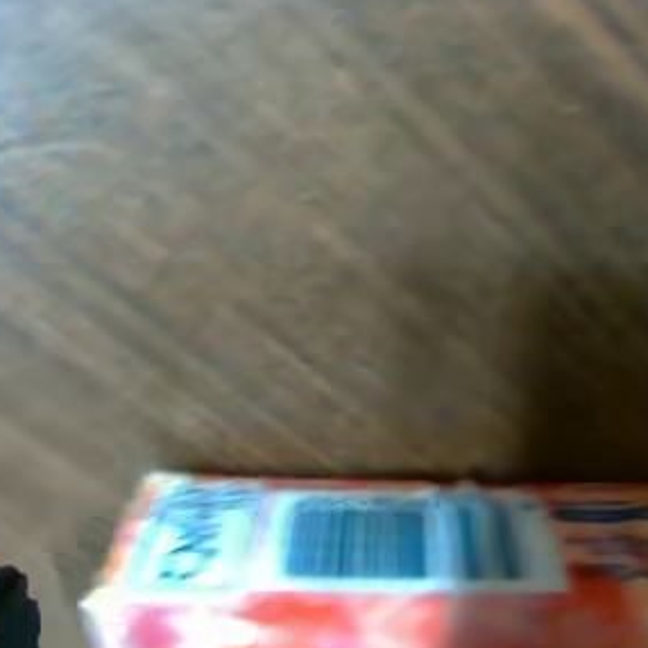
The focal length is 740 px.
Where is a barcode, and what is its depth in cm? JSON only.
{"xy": [365, 540], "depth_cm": 7.9}
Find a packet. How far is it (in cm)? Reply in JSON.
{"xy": [329, 615], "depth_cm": 7.0}
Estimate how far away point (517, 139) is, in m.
0.076
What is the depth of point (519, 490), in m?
0.093
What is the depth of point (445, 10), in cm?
7.0
